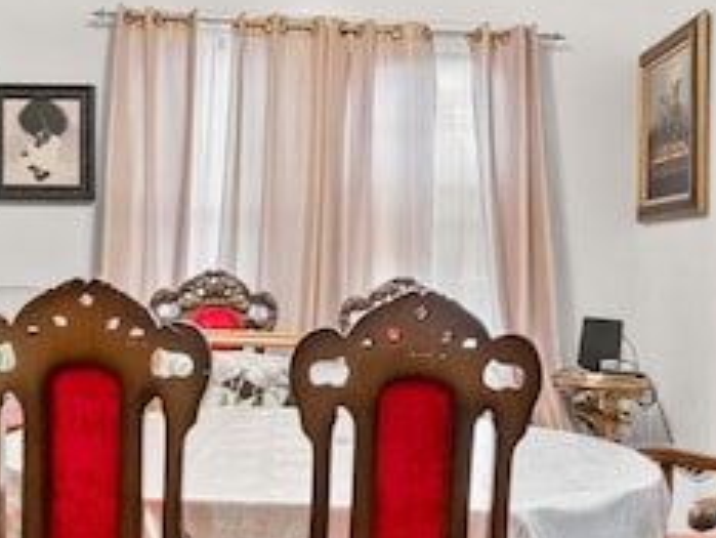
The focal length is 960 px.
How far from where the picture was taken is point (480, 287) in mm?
4468

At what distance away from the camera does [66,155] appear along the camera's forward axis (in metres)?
4.40

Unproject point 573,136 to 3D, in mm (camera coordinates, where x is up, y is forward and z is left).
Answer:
(628, 4629, -1032)

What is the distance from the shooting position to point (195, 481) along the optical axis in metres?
2.08

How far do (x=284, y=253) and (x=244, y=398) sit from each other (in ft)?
3.48

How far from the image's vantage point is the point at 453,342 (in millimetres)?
1587

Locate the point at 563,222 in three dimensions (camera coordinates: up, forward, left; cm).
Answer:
(22, 461, -99)

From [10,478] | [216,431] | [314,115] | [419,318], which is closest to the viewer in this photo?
[419,318]

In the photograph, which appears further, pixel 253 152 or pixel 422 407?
pixel 253 152

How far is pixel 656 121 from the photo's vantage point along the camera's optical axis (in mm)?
4373

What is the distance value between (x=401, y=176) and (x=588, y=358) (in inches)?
46.1

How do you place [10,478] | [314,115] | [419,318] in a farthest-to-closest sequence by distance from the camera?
[314,115]
[10,478]
[419,318]

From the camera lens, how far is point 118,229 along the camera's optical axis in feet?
14.1

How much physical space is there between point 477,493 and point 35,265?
3.03m

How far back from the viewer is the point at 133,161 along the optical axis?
170 inches

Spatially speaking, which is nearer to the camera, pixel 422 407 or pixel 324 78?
pixel 422 407

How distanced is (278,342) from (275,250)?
61cm

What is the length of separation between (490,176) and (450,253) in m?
0.40

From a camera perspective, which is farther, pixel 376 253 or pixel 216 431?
pixel 376 253

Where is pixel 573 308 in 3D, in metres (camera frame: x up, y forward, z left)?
(-0.20, 4.61, -1.04)

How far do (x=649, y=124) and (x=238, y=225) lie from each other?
1946 mm

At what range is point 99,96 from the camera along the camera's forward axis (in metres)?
4.44

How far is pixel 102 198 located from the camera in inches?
173
